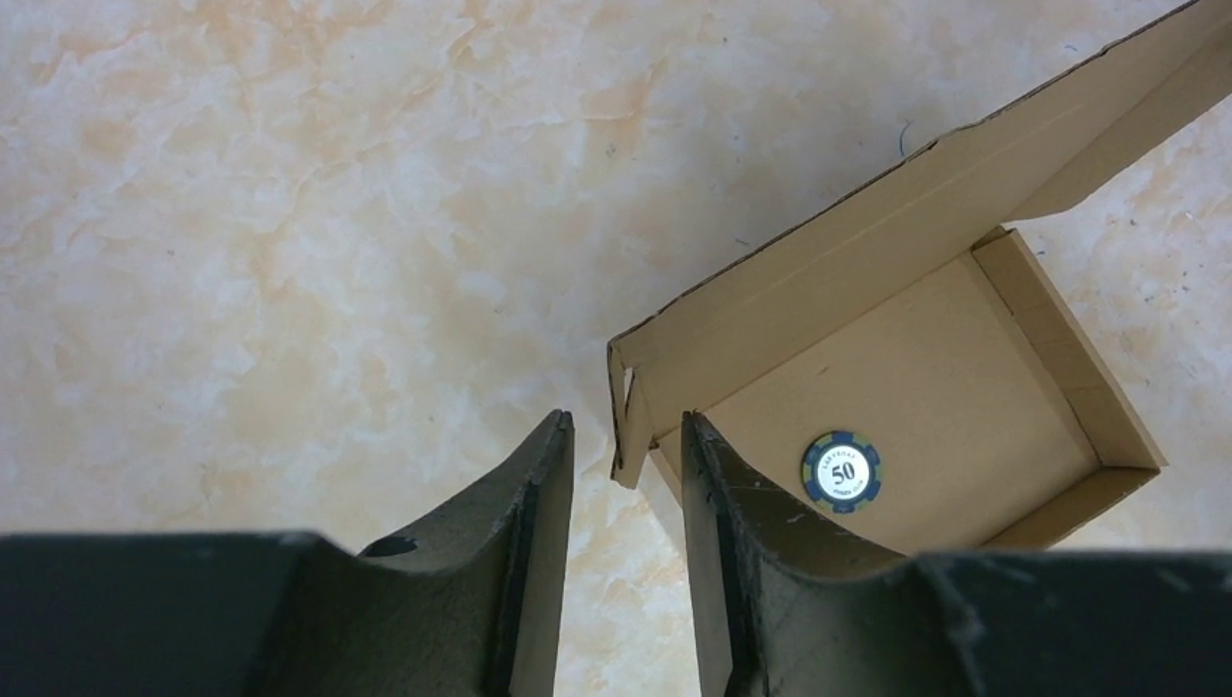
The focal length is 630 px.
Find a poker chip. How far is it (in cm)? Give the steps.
Pixel: (840, 471)
Edges: (841, 430), (841, 513)
Size in pixels = 513 − 430 = 83 px
Actual size ≈ 4.0 cm
Depth = focal length × actual size / size in pixels = 630 × 4.0 / 83 = 30.4 cm
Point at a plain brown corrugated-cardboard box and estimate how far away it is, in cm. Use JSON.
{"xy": [886, 327], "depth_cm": 31.9}
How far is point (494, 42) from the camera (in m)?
0.331
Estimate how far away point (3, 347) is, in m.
0.311
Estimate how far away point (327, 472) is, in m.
0.308
